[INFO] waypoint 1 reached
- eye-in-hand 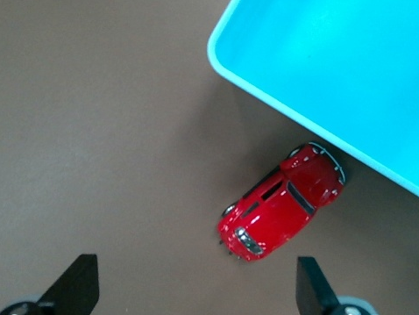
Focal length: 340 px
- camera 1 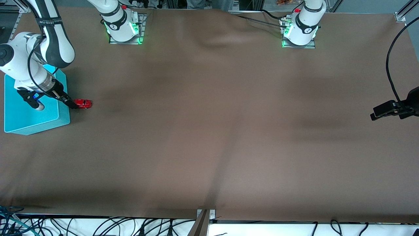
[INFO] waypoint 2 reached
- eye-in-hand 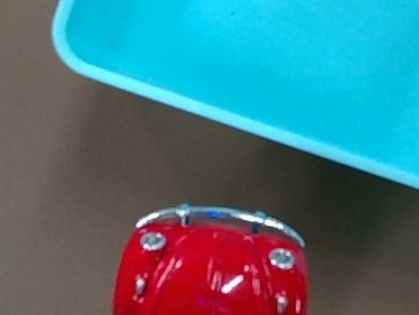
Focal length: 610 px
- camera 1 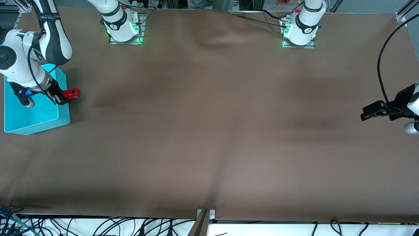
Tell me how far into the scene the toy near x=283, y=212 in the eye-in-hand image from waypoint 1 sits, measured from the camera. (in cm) 25.0 centimeters
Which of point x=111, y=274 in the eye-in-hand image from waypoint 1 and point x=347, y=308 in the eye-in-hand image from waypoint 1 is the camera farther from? point x=111, y=274 in the eye-in-hand image from waypoint 1
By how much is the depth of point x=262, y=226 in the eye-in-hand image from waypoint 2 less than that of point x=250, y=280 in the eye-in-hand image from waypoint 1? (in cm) 13.7 centimeters
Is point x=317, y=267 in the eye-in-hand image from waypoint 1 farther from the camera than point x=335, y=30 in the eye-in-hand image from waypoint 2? no
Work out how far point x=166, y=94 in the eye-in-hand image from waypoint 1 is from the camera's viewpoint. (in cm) 27.3 centimeters
